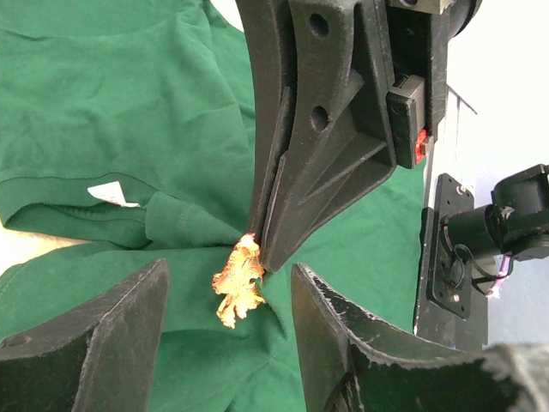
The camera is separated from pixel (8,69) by 272 mm.
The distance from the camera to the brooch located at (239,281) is 169 mm.
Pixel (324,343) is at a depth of 86 mm.
